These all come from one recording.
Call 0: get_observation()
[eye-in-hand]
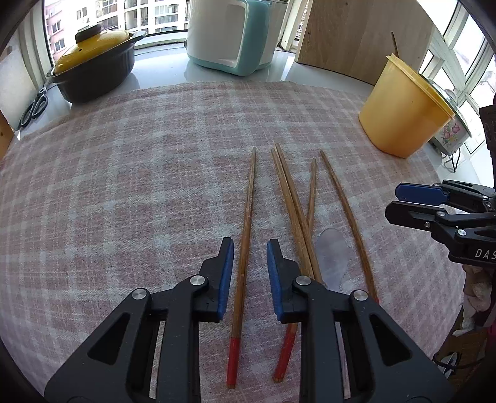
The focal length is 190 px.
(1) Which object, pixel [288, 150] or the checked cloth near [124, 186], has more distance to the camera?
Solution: Pixel [288, 150]
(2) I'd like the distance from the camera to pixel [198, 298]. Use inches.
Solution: Approximately 2.7 inches
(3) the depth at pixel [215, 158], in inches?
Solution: Approximately 7.2 inches
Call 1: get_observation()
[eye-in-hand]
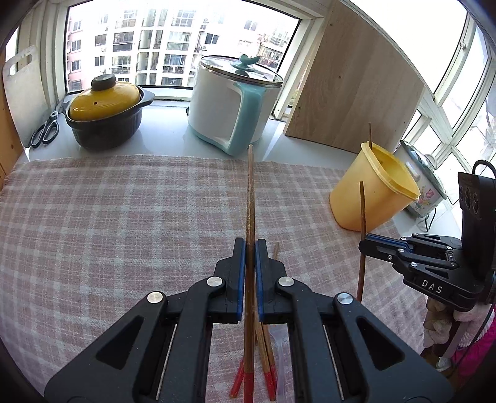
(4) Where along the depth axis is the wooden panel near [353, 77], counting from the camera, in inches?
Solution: Approximately 15.2 inches
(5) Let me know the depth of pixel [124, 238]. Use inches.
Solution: Approximately 7.9 inches
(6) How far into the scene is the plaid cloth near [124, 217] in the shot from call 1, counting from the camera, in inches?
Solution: Approximately 8.5 inches
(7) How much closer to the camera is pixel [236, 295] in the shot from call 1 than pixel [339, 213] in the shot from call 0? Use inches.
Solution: 4.2 inches
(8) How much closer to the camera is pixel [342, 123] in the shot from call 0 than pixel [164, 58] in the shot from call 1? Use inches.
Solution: 4.1 inches
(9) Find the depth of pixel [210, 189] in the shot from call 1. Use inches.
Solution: Approximately 11.4 inches
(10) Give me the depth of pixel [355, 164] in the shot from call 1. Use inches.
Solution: Approximately 11.6 inches
